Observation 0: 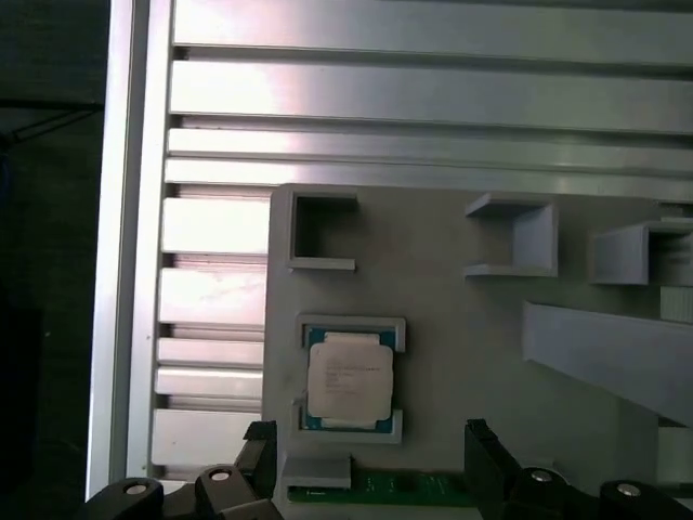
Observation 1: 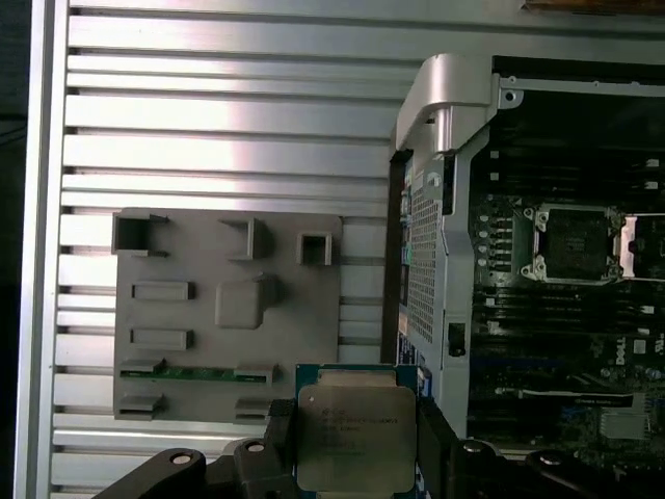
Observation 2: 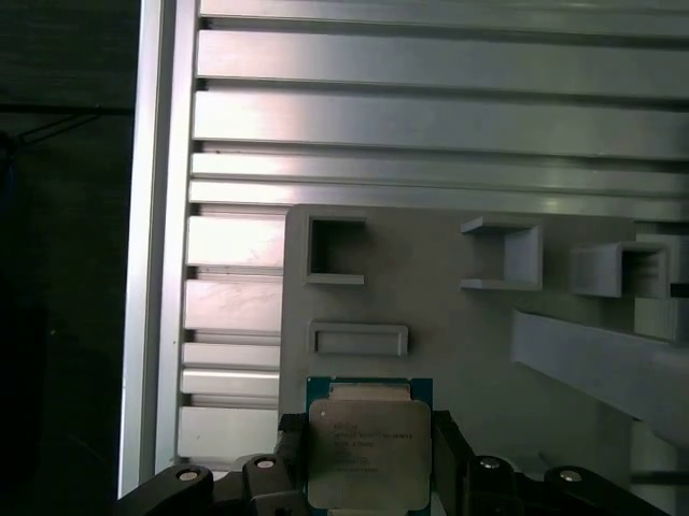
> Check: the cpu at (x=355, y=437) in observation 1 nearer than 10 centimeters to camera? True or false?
False
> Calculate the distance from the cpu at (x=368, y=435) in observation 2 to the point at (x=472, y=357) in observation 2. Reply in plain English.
Straight line: 13.3 centimeters.
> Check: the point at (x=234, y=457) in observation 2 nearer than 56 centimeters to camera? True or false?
True
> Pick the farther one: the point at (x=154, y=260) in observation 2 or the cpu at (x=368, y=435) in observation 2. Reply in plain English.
The point at (x=154, y=260) in observation 2 sits farther back.
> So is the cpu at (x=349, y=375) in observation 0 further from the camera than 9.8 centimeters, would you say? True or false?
True
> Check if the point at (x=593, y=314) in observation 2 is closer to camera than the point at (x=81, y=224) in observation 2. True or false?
True
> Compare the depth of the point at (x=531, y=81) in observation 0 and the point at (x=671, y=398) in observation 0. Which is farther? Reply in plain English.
The point at (x=531, y=81) in observation 0 is further.
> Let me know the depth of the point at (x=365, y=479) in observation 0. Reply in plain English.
Roughly 22.3 centimeters from the viewpoint.
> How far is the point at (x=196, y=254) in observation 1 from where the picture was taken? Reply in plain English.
40.3 centimeters, roughly.
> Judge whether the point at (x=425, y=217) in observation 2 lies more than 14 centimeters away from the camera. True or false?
True
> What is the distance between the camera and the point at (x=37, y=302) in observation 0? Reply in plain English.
The camera is 108.8 centimeters from the point at (x=37, y=302) in observation 0.
